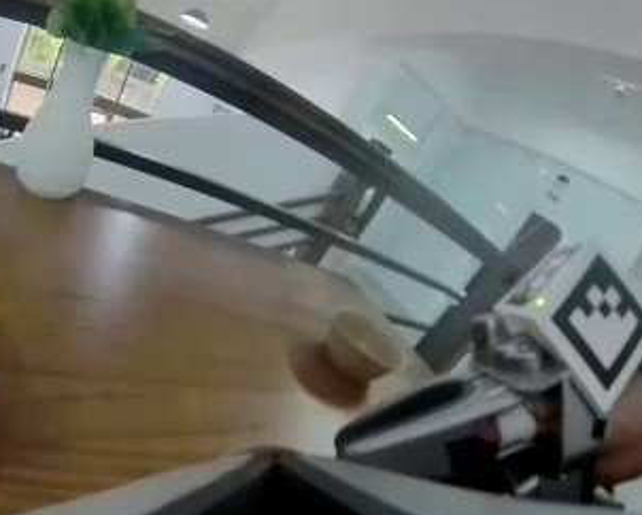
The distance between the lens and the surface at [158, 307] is 29.9 cm.
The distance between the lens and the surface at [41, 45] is 454.3 cm.
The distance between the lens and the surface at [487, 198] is 367.9 cm.
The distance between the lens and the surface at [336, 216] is 259.9 cm.
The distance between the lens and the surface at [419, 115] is 392.0 cm.
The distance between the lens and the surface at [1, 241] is 23.0 cm.
